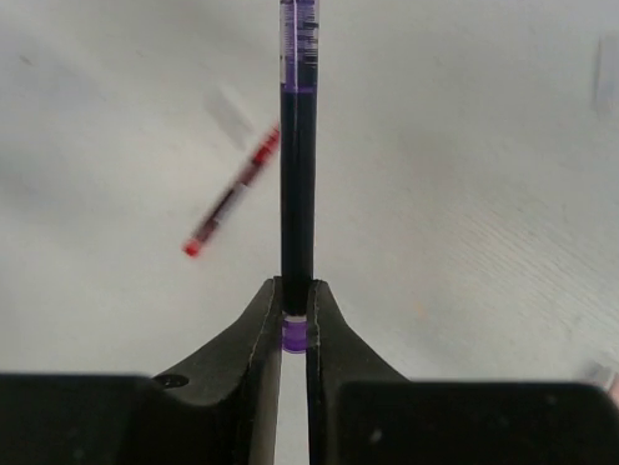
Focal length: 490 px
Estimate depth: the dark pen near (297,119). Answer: 12.5 cm
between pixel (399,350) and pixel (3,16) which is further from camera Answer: pixel (3,16)
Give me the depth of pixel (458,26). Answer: 29.0 cm
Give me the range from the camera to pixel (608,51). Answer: 26.4 cm
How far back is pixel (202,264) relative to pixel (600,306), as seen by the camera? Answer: 7.0 cm
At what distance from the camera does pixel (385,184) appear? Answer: 29.2 cm
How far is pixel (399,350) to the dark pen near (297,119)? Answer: 18.8 cm
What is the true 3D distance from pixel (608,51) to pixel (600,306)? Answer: 13.9 cm
